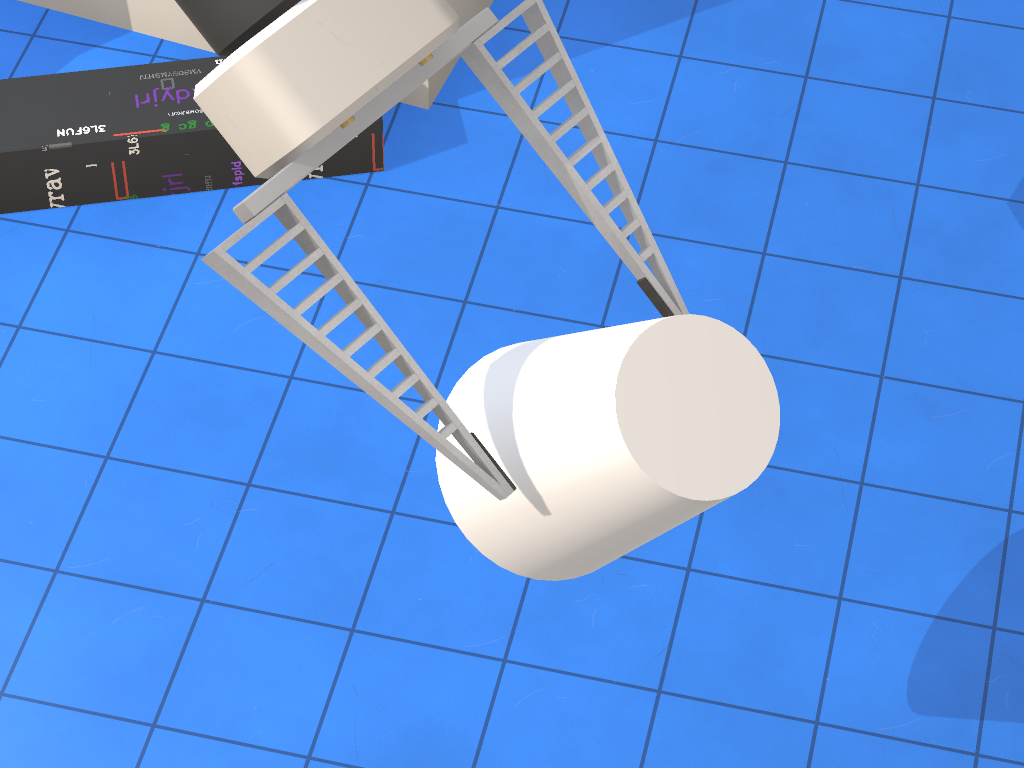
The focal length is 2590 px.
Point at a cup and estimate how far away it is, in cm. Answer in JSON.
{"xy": [608, 439], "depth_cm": 75.4}
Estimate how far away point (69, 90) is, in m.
1.133
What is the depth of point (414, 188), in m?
1.148
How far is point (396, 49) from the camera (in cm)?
77.0
